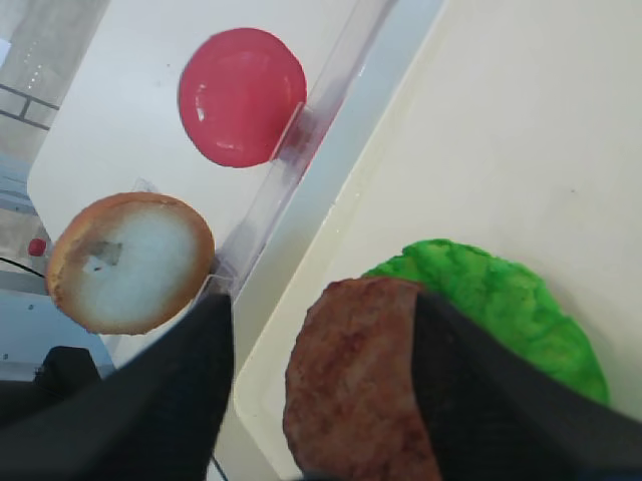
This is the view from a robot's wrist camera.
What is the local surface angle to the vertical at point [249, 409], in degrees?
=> approx. 90°
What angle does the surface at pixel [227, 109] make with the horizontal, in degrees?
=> approx. 84°
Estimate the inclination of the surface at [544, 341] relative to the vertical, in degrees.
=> approx. 87°
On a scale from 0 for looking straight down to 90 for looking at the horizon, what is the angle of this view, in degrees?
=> approx. 43°
